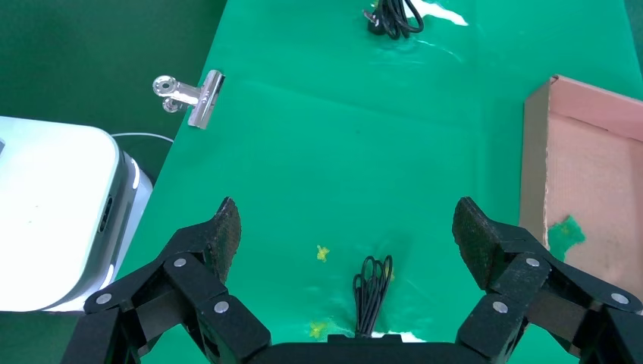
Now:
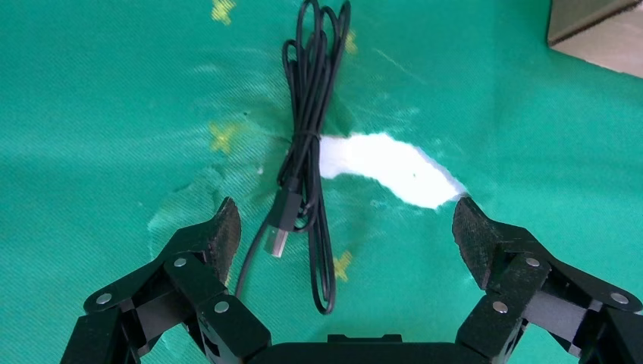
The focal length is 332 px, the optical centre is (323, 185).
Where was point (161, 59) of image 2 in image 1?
[288, 280]
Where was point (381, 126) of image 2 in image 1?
[407, 327]
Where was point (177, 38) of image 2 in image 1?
[298, 269]
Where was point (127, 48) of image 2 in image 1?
[272, 273]
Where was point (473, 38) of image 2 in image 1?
[466, 272]
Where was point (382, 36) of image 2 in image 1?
[409, 270]
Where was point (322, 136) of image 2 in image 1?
[371, 331]
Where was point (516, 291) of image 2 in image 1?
on the gripper
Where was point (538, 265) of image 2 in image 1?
on the gripper
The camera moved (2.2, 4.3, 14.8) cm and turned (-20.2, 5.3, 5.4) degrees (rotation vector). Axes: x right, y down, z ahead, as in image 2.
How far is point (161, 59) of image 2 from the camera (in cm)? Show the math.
Match in image 1: (288, 280)
Lens distortion: small
Without the rotation = (288, 280) rotated by (20.2, -5.3, -5.4) degrees = (262, 165)
Parallax in y = 165 - 59 = 106 px
Pixels from centre = 165 - 185 = -20 px
Depth = (focal length * move down - pixels from centre * move ahead) / parallax = (332 * 4.3 - (-20) * 14.8) / 106 = (1427.6 - (-296)) / 106 = 1723.6 / 106 = 16.3 cm
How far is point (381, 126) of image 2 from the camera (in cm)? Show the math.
Match in image 1: (407, 327)
Lens distortion: small
Without the rotation = (407, 327) rotated by (20.2, -5.3, -5.4) degrees = (376, 195)
Parallax in y = 195 - 126 = 69 px
Pixels from centre = 195 - 185 = 10 px
Depth = (focal length * move down - pixels from centre * move ahead) / parallax = (332 * 4.3 - 10 * 14.8) / 69 = (1427.6 - 148) / 69 = 1279.6 / 69 = 18.5 cm
